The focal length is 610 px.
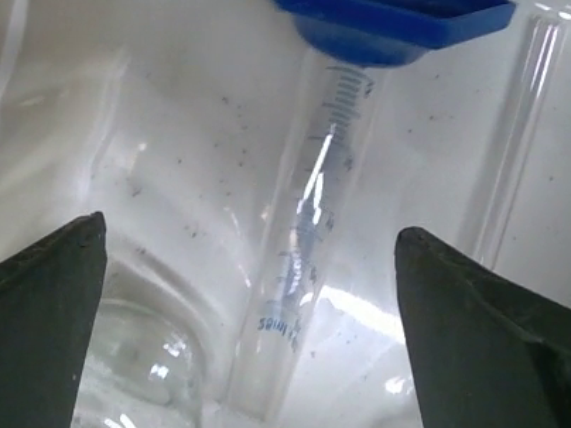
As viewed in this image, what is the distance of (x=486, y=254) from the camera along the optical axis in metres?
0.179

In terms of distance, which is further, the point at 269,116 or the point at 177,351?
the point at 177,351

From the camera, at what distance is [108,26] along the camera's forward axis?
161mm

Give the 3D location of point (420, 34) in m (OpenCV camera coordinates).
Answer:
(0.025, -0.033, 0.112)

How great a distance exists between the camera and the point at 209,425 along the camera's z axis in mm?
234

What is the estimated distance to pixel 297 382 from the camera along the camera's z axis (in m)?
0.217

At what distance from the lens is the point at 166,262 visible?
0.201 metres

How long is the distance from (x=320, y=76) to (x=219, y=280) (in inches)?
3.02

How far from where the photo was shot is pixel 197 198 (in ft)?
0.613

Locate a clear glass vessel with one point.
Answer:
(139, 393)

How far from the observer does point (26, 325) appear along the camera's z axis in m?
0.101

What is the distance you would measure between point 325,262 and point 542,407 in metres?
0.115

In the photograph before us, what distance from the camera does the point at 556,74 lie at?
0.499ft

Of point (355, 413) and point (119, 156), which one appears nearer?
point (119, 156)

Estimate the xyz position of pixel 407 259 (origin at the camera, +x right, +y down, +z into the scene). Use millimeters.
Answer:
(27, 10, 141)

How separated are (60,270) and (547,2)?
0.411ft

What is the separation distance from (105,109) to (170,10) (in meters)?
0.036

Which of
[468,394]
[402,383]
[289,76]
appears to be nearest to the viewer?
[468,394]
